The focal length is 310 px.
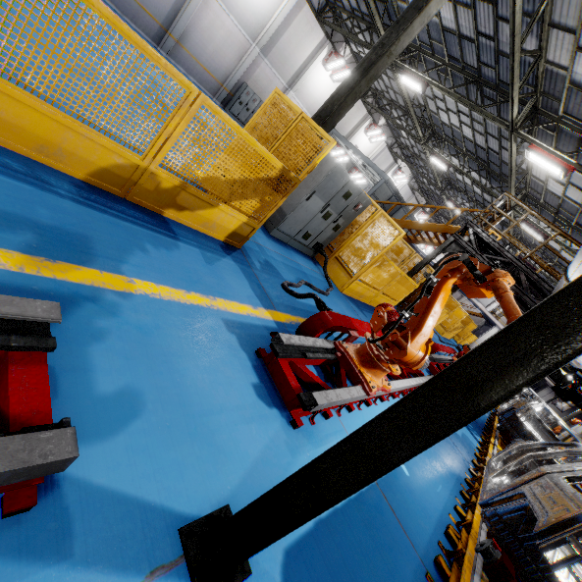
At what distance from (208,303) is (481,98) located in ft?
56.3

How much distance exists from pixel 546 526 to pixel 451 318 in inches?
824

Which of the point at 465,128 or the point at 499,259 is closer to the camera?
the point at 499,259

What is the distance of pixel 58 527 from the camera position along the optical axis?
1.40 metres

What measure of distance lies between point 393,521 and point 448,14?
16.5 metres

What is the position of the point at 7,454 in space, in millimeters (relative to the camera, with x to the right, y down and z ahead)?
(-1008, 581, 1132)

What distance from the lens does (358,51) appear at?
21.6 metres

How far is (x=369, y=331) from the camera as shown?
5.22 metres

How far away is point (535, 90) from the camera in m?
11.1

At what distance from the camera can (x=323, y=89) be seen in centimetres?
2364

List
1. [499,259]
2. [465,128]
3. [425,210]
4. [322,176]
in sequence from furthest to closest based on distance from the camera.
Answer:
[425,210] → [465,128] → [499,259] → [322,176]

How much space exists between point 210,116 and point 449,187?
32143 mm

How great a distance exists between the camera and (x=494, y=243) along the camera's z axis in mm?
10010

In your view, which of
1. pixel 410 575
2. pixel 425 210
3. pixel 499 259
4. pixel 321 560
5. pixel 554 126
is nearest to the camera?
pixel 321 560

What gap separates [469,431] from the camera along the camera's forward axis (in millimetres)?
8242

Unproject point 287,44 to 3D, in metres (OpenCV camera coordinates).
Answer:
(-0.26, -16.06, 20.06)

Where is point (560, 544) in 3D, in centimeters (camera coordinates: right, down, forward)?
(197, 185, 234)

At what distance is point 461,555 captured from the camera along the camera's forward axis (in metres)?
3.37

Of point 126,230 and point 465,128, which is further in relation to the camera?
point 465,128

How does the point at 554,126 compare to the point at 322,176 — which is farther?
the point at 554,126

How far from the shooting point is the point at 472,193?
2588 centimetres

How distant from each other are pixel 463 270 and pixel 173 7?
68.6 ft

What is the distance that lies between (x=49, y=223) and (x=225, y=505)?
2.53m
